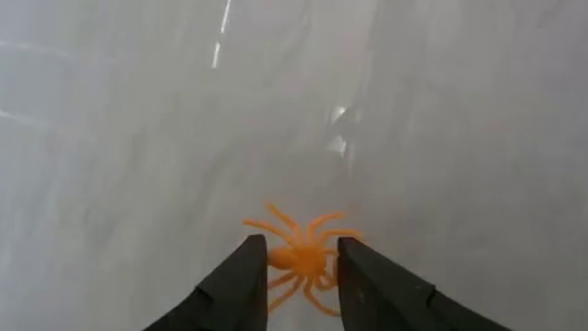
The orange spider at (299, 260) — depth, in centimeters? 12.6 centimeters
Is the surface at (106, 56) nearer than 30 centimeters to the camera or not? yes
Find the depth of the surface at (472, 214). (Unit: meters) 0.128 meters
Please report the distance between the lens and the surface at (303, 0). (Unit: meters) 0.131 meters
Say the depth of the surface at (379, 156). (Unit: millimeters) 129 millimeters
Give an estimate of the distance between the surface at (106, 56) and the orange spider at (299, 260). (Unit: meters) 0.088 meters
